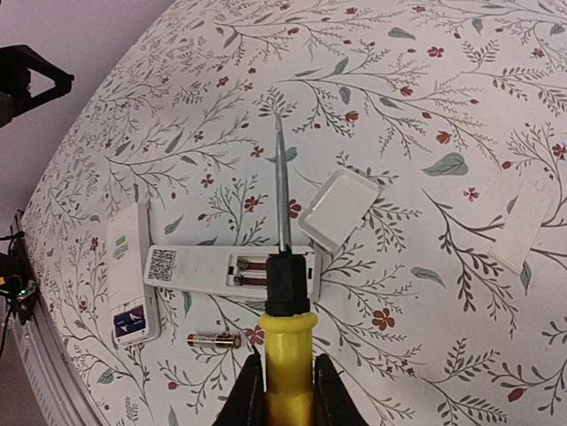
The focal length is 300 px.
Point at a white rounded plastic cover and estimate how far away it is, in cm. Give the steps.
Pixel: (340, 209)
Edges: (314, 241), (363, 177)
Span in the image = √((363 - 314)² + (241 - 177)²) = 81 px
Physical span ≈ 5.7 cm
Depth = focal length × physical span / span in the image = 300 × 5.7 / 81 = 21.1 cm
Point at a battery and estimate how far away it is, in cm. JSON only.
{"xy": [213, 339], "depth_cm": 20.1}
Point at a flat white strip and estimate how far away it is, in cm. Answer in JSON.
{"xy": [522, 226], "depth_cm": 15.5}
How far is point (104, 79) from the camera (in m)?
0.561
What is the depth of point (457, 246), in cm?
17.0
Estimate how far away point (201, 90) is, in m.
0.340
